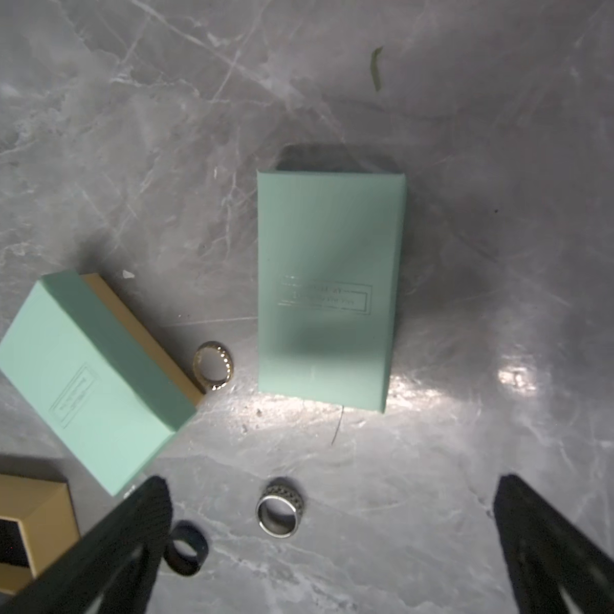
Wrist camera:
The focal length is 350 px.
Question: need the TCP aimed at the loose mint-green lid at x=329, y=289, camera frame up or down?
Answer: Up, in the image.

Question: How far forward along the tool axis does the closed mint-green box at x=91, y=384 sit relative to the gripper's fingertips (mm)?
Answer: About 50 millimeters along the axis.

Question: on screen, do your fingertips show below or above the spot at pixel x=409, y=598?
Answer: The fingertips appear above the spot at pixel x=409, y=598 in the photo.

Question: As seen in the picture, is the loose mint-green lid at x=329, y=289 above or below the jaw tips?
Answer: In the picture, the loose mint-green lid at x=329, y=289 is above the jaw tips.

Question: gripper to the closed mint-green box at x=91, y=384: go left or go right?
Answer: Left!

